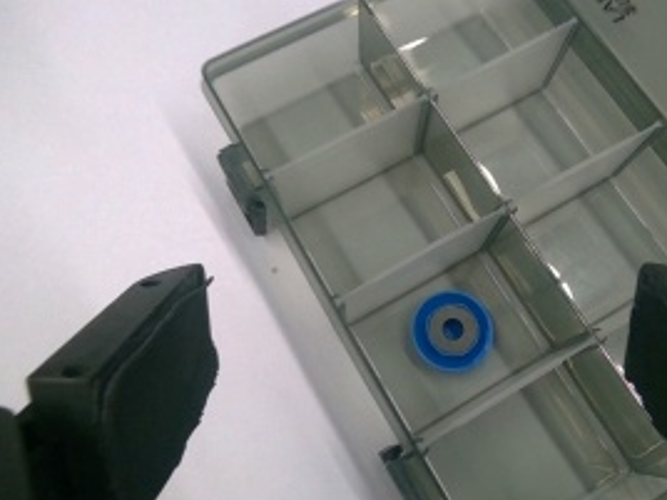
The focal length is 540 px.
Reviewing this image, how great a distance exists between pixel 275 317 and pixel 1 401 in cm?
10.3

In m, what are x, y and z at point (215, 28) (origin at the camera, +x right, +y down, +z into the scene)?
(-0.053, -0.100, 0.249)

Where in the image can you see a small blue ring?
(454, 332)

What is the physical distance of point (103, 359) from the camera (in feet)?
0.220

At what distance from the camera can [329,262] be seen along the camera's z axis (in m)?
0.211

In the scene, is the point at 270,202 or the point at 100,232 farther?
the point at 100,232

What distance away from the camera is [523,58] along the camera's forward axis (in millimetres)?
195

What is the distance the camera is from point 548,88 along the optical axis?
0.742 feet

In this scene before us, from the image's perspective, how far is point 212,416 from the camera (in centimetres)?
19.7

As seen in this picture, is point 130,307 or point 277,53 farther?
point 277,53

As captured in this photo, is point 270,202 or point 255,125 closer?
point 270,202

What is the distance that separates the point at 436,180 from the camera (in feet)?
0.712

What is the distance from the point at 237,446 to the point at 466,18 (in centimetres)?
20.1

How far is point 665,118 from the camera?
0.175 meters

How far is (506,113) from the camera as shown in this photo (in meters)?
0.226

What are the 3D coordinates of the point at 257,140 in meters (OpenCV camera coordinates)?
(-0.031, -0.046, 0.230)

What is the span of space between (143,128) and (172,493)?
0.146 meters

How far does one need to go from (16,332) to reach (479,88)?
0.196 m
